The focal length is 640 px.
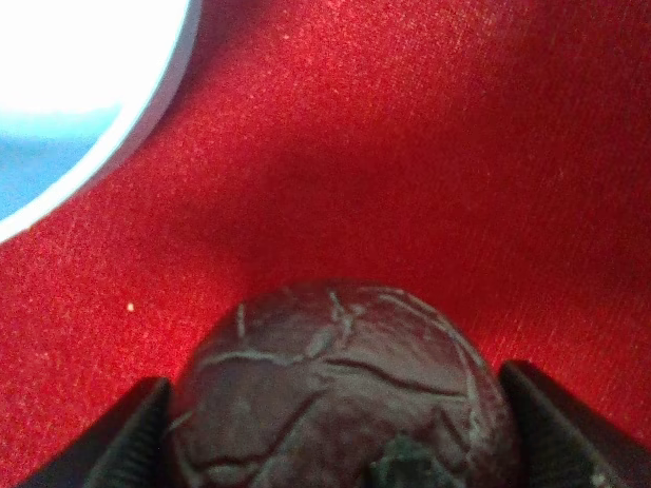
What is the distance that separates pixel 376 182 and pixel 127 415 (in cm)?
8.3

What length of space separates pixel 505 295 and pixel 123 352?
0.312ft

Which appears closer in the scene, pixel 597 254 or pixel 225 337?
pixel 225 337

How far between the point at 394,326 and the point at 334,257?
6.4 cm

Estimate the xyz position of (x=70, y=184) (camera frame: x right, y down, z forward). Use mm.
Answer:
(-37, -9, 93)

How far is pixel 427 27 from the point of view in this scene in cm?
14.9

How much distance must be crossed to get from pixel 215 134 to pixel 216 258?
0.030 metres

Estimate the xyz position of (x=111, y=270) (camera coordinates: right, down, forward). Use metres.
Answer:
(-0.051, 0.006, 0.153)

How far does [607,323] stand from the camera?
16.5 cm

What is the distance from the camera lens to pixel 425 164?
0.507 feet

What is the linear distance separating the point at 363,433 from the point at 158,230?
87 millimetres

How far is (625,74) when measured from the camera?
155mm

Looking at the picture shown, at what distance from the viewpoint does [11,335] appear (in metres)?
0.154

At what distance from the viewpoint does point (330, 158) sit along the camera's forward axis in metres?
0.153

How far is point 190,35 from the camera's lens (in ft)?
0.347

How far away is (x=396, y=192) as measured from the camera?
155 millimetres

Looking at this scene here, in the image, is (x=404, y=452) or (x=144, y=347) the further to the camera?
(x=144, y=347)

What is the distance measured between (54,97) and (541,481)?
0.123 meters

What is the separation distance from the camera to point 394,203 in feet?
0.511

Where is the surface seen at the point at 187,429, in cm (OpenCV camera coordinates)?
(-1.9, 2.6, 9.0)
